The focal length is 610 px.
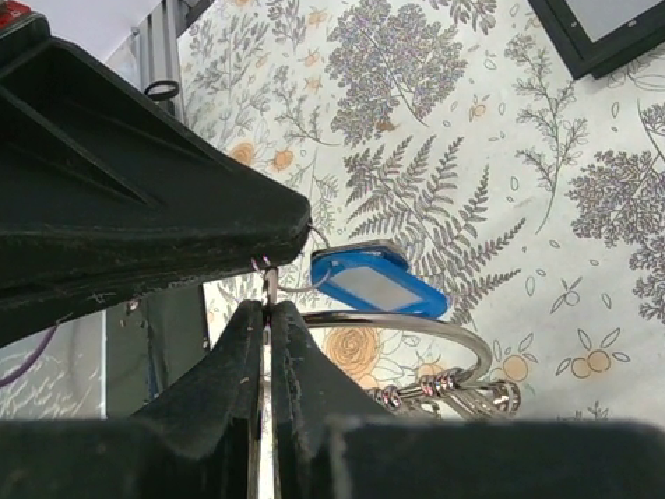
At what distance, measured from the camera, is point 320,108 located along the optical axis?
0.464 metres

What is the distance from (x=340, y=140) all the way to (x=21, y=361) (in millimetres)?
429

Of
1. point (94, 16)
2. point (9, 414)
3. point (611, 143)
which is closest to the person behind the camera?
point (611, 143)

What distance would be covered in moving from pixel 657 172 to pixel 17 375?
1.963ft

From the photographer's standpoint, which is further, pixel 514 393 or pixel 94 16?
pixel 94 16

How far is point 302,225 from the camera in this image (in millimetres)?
146

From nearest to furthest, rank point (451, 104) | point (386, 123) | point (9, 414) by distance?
point (451, 104)
point (386, 123)
point (9, 414)

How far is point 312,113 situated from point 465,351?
23.3 centimetres

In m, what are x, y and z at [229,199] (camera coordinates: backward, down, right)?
(-0.145, -0.012, -0.025)

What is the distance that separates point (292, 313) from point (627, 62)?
265 millimetres

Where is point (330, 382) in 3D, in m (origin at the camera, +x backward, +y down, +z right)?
(-0.092, 0.020, -0.001)

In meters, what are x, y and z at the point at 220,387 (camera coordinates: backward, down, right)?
(-0.088, 0.020, -0.017)

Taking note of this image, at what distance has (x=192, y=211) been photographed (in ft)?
0.456

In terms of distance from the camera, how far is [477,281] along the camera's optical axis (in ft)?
1.070

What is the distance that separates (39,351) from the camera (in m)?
0.588

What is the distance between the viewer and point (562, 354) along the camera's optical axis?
11.25 inches

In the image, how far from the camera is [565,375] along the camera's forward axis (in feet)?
0.922

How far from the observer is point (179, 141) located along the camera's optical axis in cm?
15.1

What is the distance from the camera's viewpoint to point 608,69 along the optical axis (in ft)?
1.042

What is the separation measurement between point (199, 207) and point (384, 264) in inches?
2.04

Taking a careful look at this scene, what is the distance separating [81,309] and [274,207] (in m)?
0.052

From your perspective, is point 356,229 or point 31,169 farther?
point 356,229

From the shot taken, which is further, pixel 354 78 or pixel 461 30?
pixel 354 78
